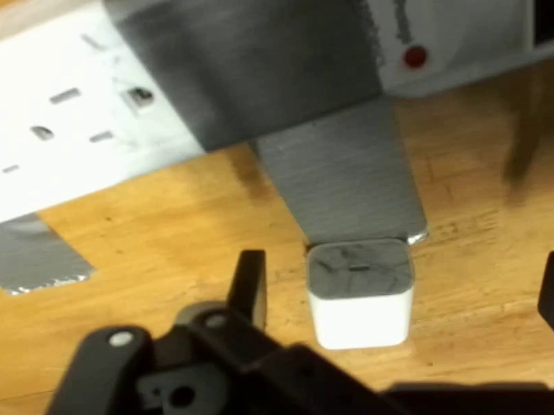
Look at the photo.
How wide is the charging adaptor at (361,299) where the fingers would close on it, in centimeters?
4.0 centimeters.

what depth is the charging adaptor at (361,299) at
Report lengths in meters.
0.190 meters.

